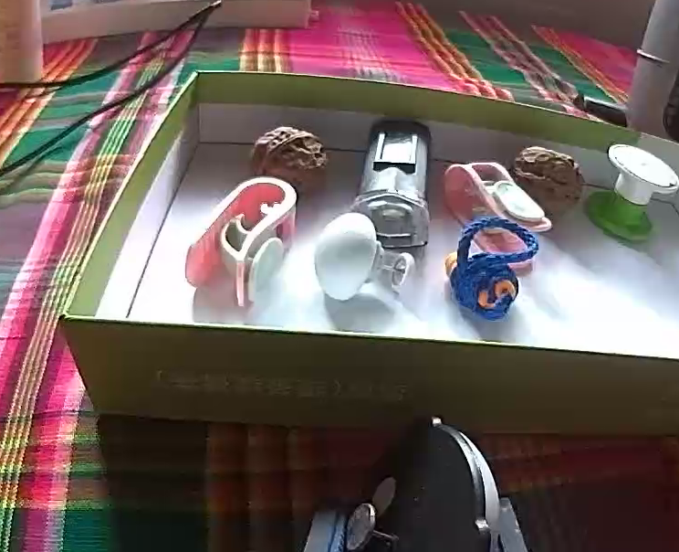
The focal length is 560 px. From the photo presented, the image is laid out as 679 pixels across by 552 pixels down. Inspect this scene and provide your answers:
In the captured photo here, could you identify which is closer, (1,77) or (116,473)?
(116,473)

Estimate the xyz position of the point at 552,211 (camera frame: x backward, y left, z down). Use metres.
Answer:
(-0.218, -0.086, -0.028)

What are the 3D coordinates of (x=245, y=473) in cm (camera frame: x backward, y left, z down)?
(-13.0, 2.4, 4.7)

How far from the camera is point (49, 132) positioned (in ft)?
0.83

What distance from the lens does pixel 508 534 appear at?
0.09 metres

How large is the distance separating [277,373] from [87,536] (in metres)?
0.06

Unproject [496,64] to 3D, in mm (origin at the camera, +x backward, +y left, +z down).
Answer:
(-385, -110, -160)

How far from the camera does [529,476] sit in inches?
5.31

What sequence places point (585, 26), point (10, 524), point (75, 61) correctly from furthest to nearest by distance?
point (585, 26) > point (75, 61) > point (10, 524)

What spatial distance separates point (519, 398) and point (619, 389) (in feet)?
0.09

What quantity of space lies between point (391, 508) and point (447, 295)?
0.297 ft

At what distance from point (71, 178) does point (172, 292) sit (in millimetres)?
96

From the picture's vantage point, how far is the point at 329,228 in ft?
0.55

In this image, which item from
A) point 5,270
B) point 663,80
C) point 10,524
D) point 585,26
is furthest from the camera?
point 585,26

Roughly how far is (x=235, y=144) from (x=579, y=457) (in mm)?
186

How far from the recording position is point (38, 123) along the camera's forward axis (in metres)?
0.26

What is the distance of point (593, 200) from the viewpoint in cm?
23.3

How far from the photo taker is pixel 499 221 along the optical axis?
17.2 cm

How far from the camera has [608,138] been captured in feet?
0.78

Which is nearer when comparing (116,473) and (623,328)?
(116,473)

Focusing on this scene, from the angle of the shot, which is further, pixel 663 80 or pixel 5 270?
pixel 663 80

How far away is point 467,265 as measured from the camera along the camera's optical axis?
169mm

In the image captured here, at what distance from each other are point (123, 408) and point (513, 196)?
144mm
